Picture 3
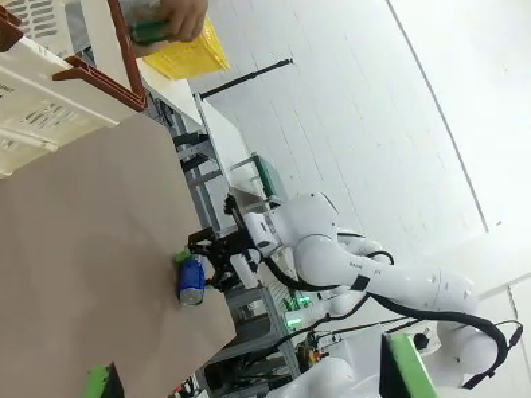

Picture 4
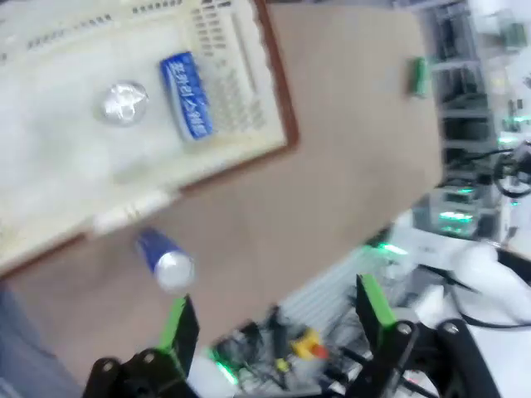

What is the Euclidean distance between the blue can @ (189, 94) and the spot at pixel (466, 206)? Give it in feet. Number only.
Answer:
10.2
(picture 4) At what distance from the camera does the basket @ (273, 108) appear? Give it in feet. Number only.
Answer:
1.0
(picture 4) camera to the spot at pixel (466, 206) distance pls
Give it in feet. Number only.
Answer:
8.6
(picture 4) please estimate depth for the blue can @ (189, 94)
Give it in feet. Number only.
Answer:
1.3
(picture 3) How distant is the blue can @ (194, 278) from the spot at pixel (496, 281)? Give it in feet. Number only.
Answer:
13.0
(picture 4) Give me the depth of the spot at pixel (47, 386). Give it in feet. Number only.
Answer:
3.4
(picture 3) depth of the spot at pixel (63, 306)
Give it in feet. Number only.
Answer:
1.9
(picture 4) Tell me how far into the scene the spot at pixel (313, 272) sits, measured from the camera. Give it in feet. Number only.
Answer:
2.2
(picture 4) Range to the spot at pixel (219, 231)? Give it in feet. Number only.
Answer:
1.7
